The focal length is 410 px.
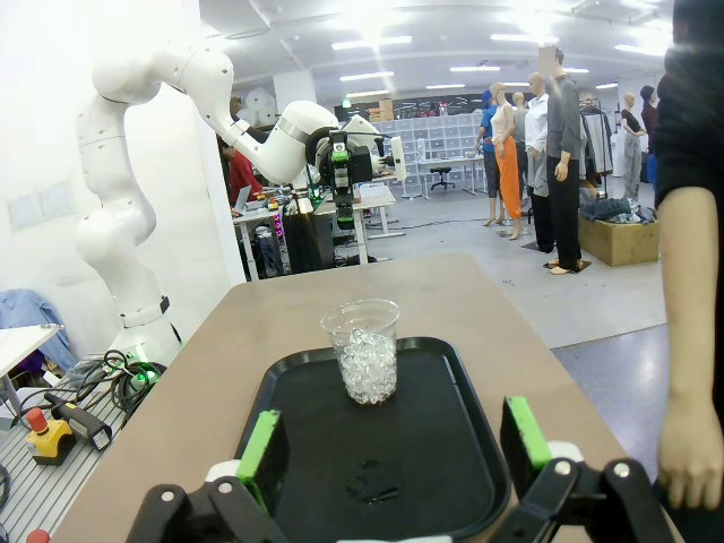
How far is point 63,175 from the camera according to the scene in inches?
69.67

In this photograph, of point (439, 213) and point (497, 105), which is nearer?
point (497, 105)

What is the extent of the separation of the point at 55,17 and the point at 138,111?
0.90 meters

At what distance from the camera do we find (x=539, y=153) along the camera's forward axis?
322.9 cm

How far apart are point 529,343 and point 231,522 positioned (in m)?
0.50

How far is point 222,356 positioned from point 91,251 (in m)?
0.35

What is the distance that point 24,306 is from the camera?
73.56 inches

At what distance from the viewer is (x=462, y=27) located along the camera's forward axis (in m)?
4.26

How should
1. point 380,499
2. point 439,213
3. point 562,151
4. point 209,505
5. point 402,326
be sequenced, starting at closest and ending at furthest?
point 209,505
point 380,499
point 402,326
point 562,151
point 439,213

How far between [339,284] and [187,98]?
130.8cm

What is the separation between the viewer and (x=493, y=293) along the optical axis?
68.6 centimetres

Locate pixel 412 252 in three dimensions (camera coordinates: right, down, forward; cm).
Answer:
(59.5, -32.8, 422.8)

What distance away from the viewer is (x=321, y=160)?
67.1 cm

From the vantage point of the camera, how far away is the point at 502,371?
18.29 inches

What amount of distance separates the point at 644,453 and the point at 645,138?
15.455 feet

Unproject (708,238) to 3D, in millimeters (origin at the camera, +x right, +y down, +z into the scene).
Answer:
(333, -44, 283)

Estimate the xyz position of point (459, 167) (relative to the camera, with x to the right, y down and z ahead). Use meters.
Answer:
(1.520, -1.686, 5.686)

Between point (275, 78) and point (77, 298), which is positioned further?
point (275, 78)

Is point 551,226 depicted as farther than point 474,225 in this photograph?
No

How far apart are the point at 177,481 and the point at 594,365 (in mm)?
2079

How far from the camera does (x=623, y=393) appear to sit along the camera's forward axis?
1611mm

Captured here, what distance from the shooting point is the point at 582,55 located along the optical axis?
195.52 inches

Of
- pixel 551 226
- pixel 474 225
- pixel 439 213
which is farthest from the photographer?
pixel 439 213
